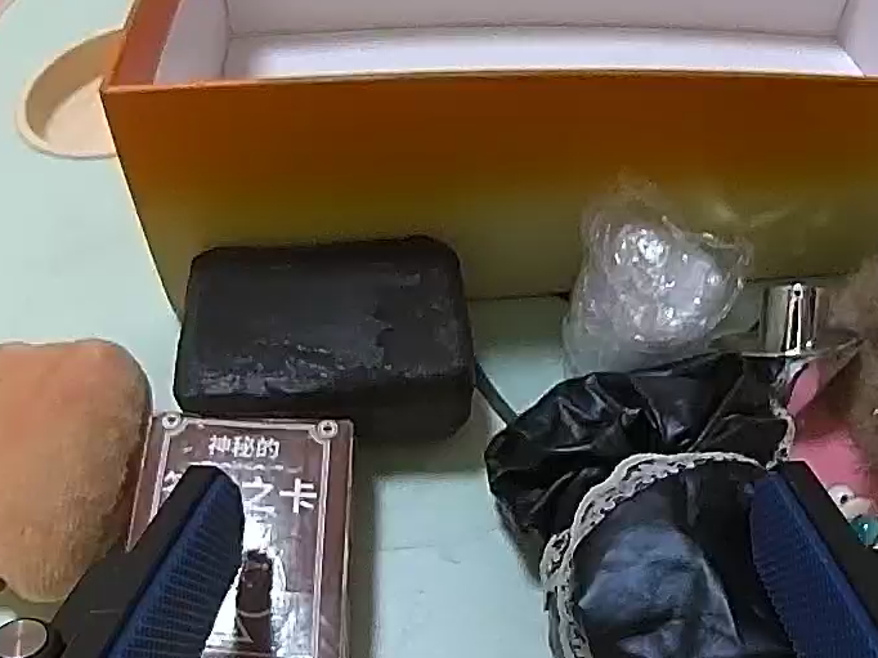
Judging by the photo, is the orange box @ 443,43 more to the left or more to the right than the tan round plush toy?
Right
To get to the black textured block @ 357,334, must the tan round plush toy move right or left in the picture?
Right
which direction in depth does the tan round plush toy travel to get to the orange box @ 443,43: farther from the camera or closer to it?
Farther
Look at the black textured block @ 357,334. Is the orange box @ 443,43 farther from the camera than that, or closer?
Farther
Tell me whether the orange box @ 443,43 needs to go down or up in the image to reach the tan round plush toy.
Down
